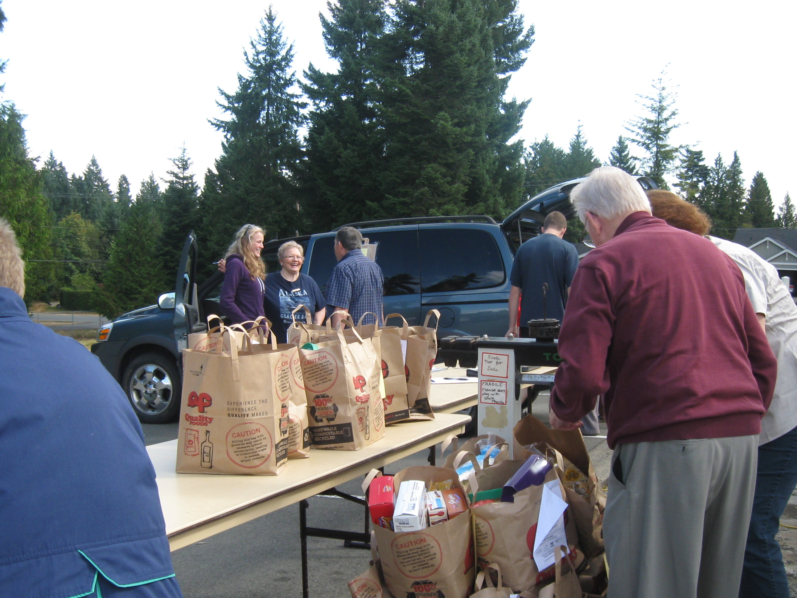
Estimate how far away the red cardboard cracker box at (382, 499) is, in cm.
228.5
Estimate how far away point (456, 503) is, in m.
2.291
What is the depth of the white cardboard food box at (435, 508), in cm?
224.4
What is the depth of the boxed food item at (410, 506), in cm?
221.7
